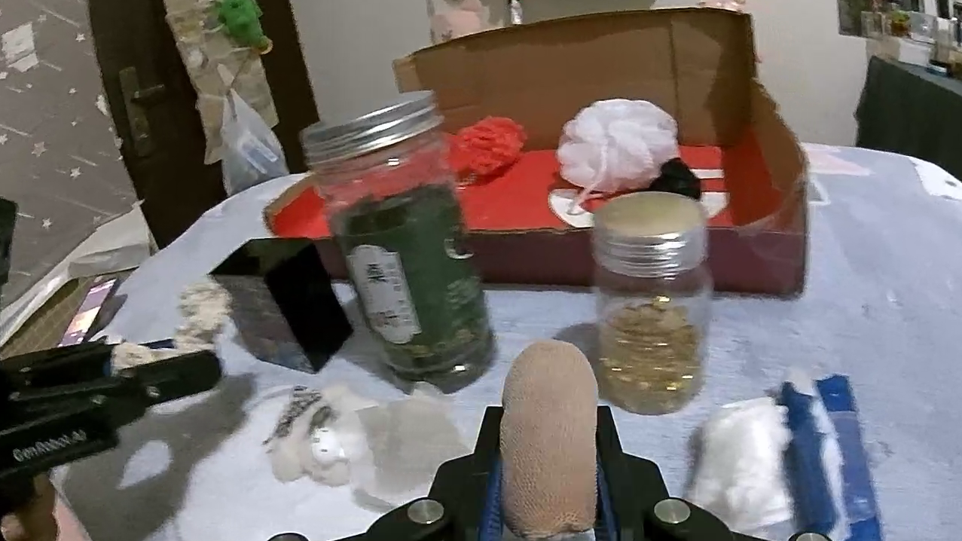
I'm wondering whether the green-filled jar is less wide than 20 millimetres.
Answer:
No
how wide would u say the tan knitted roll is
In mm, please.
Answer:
About 21 millimetres
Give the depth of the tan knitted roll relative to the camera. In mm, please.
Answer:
About 91 millimetres
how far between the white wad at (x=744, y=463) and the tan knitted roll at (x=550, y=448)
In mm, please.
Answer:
About 74 millimetres
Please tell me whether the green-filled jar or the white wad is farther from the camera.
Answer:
The green-filled jar
